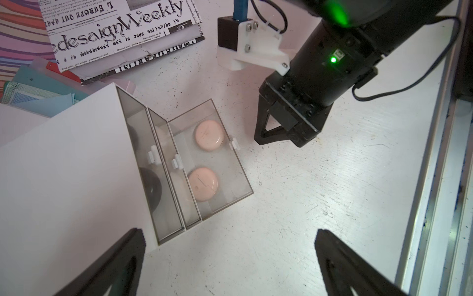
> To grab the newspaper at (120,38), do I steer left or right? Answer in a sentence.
Pretty sure it's left.
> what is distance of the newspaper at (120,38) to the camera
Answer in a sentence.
I'd estimate 0.290m.
